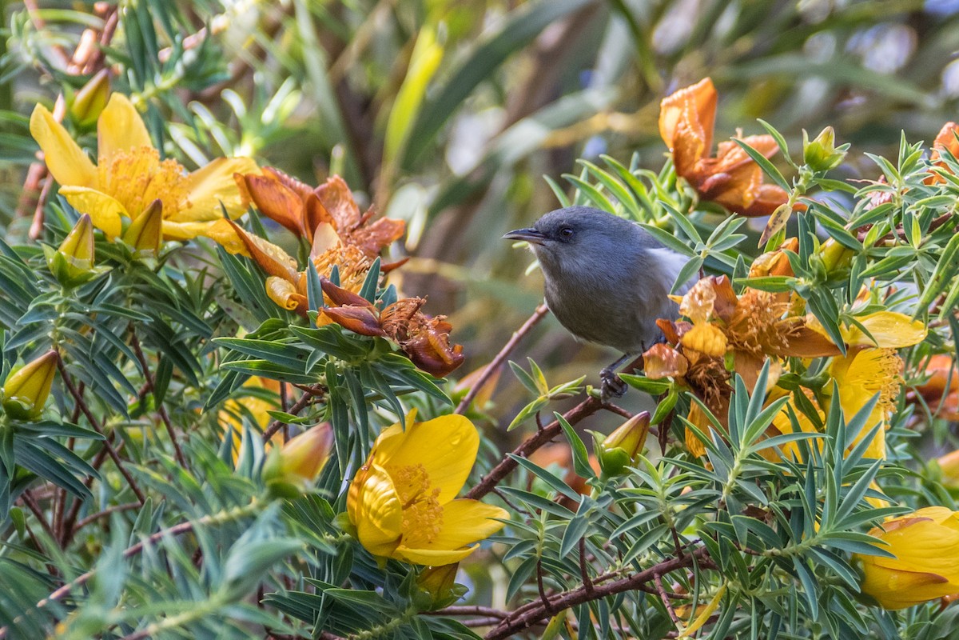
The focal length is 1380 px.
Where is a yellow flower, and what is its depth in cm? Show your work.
Position in the image: (137, 176)
Edges: (29, 131), (239, 214)
Apparent span = √((239 − 29)² + (214 − 131)²) = 226 px
Actual span ≈ 6.3 cm
Distance = focal length × actual span / apparent span = 1380 × 6.3 / 226 = 38.5 cm
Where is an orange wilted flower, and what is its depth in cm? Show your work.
Position in the image: (317, 210)
Edges: (233, 177), (398, 238)
Apparent span = √((398 − 233)² + (238 − 177)²) = 176 px
Actual span ≈ 4.8 cm
Distance = focal length × actual span / apparent span = 1380 × 4.8 / 176 = 37.6 cm
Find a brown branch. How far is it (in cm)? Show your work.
Position in the image: (99, 429)
Edges: (57, 354), (143, 502)
Apparent span = √((143 − 57)² + (502 − 354)²) = 171 px
Actual span ≈ 4.4 cm
Distance = focal length × actual span / apparent span = 1380 × 4.4 / 171 = 35.5 cm
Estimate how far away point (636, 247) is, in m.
0.552
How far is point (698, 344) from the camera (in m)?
0.340
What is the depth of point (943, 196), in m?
0.337
